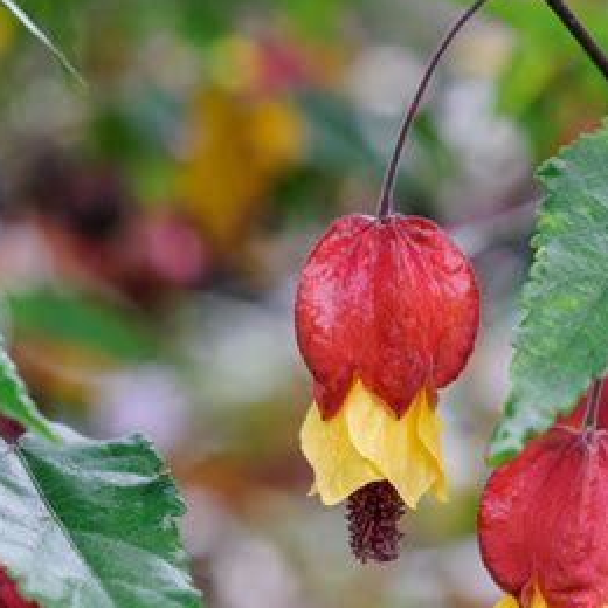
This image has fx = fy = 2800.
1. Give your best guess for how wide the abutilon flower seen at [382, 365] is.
0.8 in
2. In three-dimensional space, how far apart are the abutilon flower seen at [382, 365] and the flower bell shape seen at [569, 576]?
1.4 in
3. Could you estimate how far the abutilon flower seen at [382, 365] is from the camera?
14.5 in
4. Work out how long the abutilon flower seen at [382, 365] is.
1.8 in
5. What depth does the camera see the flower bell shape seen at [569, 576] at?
14.3 in
